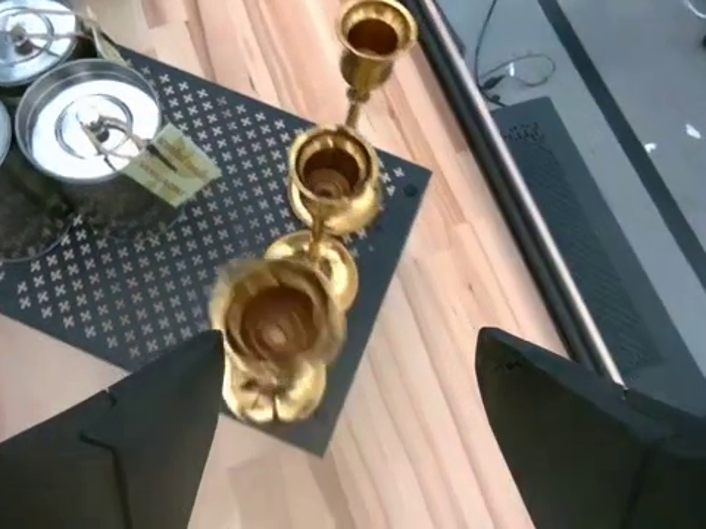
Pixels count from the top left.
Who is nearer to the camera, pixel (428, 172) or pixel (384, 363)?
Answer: Pixel (428, 172).
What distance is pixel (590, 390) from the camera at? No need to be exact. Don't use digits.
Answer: Seventy-nine millimetres.
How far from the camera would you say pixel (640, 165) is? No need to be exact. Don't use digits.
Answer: One thousand six hundred fourteen millimetres.
